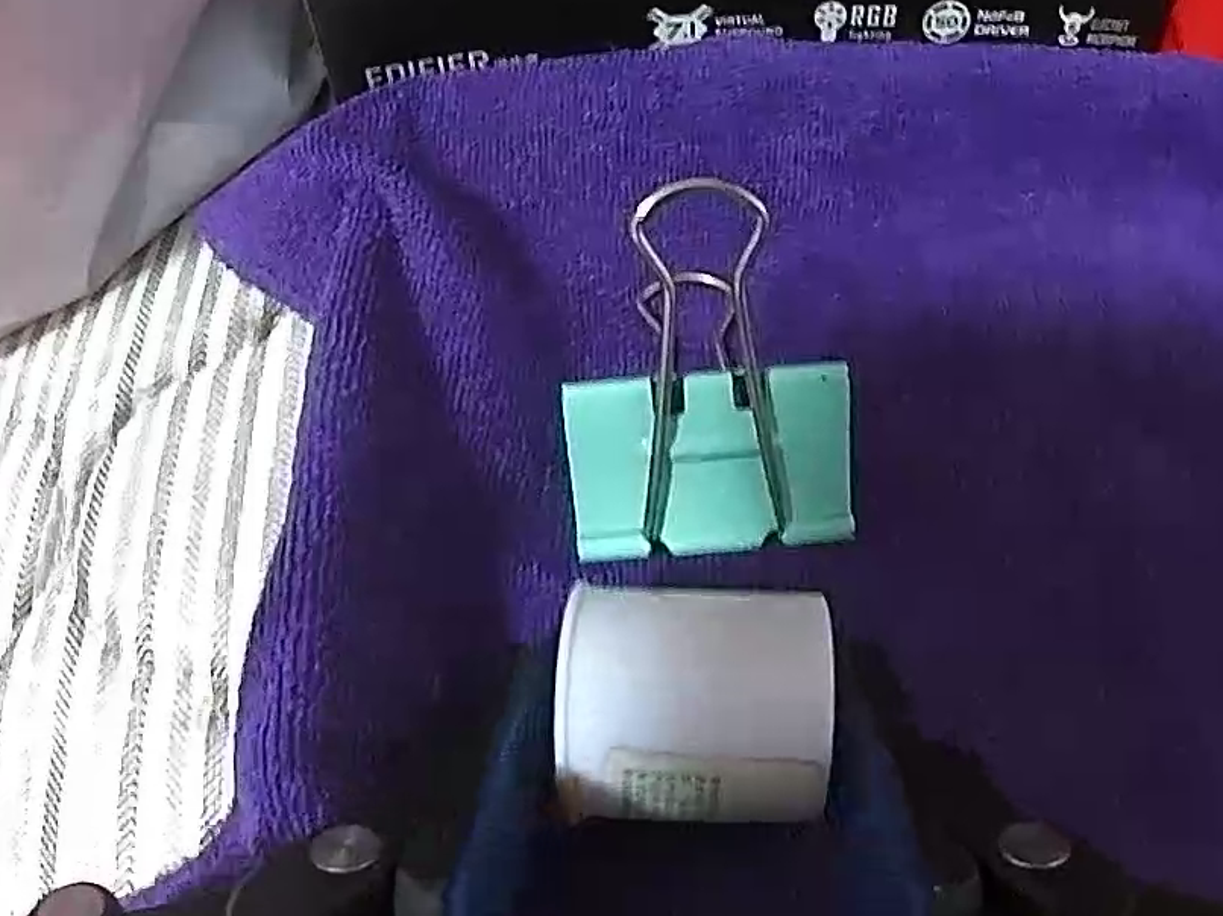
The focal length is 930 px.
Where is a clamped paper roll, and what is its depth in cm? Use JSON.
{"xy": [697, 705], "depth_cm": 10.0}
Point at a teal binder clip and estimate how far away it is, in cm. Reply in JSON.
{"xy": [730, 458], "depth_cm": 13.2}
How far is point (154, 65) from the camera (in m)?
0.159
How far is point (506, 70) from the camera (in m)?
0.154
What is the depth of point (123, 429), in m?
0.162
